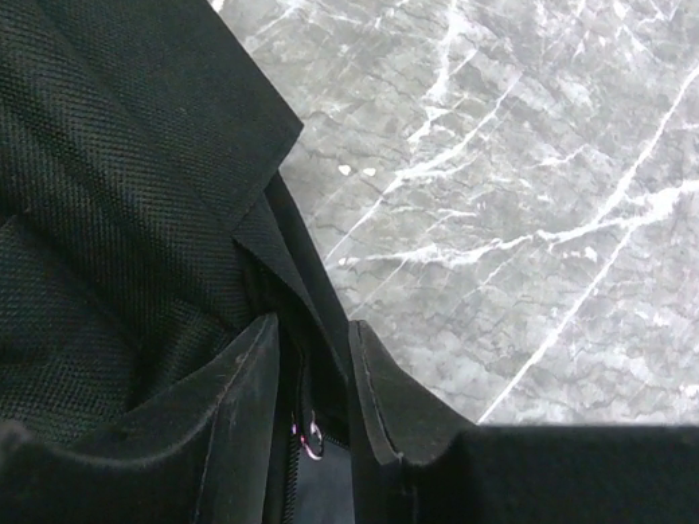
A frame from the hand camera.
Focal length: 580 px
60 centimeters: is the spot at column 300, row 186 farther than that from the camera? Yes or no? No.
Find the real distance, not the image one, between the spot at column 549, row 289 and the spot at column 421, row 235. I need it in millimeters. 73 millimeters.
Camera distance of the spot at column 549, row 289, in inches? 10.7 inches.
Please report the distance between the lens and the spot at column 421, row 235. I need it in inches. 9.6 inches.
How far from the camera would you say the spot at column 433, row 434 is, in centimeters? 7.6 centimeters.
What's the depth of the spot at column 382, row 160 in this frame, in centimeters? 23.3 centimeters.
